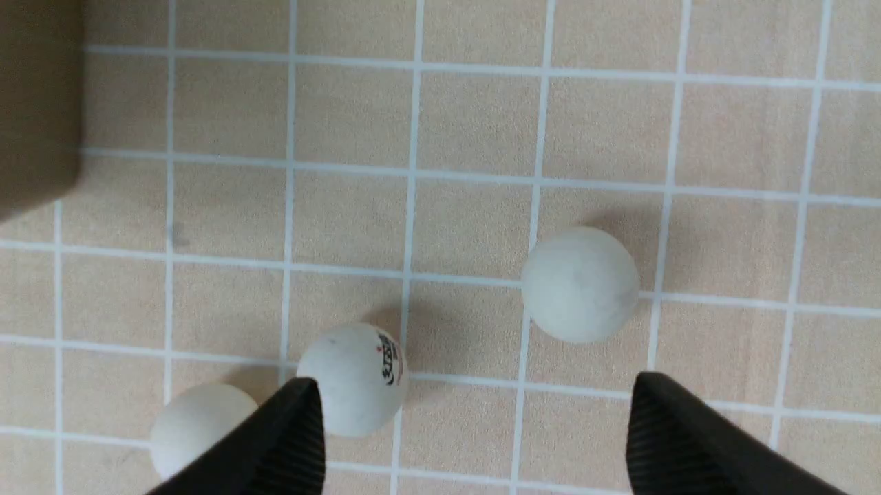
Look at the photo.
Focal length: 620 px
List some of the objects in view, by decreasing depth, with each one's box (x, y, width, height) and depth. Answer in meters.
white ball: [150, 383, 107, 97]; 0.221 m
white ball: [297, 323, 111, 114]; 0.210 m
brown cardboard box: [0, 0, 83, 222]; 0.210 m
white ball: [522, 228, 117, 115]; 0.197 m

